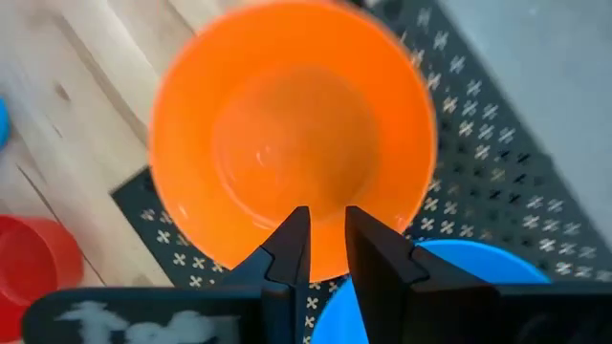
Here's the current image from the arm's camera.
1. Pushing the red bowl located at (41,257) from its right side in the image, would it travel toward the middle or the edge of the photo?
The edge
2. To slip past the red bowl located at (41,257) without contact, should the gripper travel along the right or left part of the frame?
Right
